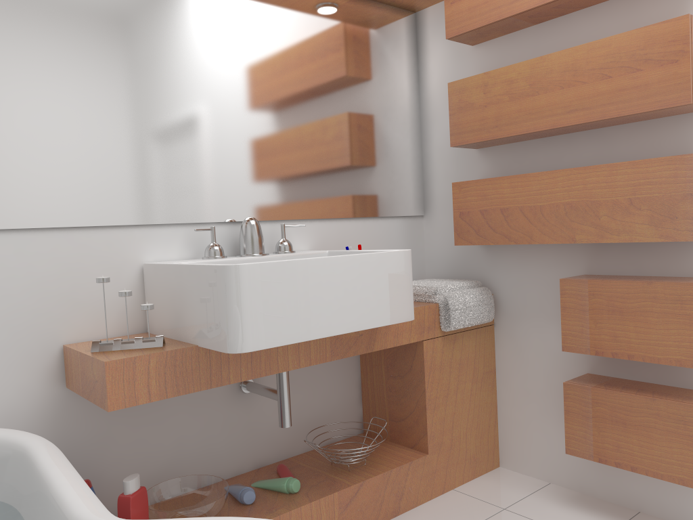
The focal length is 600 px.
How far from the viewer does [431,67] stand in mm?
2575

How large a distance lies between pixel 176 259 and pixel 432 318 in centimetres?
92

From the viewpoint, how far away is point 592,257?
2082 millimetres

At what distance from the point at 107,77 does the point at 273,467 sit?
1.40 m

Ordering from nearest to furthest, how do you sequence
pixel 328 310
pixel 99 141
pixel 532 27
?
pixel 328 310 < pixel 99 141 < pixel 532 27

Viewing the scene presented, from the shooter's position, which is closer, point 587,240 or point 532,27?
point 587,240

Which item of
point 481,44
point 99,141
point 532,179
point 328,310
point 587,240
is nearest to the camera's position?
point 328,310

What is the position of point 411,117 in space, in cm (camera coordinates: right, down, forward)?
(28, -62, 261)

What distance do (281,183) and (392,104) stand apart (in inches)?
26.7

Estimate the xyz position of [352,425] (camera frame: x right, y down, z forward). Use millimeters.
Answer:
(23, 664, 2408)

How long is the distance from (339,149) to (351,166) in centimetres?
9

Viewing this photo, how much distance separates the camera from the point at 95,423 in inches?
69.6

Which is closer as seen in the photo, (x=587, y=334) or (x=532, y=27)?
(x=587, y=334)

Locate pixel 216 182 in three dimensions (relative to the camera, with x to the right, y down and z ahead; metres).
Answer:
(-0.43, -0.26, 2.01)

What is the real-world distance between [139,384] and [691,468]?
1.55m

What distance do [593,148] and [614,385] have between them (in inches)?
31.3

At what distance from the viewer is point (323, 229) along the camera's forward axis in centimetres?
231

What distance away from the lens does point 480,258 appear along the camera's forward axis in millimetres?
2448

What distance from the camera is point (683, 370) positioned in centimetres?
188

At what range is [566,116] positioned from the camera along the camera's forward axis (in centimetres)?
195

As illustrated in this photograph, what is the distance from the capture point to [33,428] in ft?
5.45

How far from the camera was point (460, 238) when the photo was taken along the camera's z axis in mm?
2312
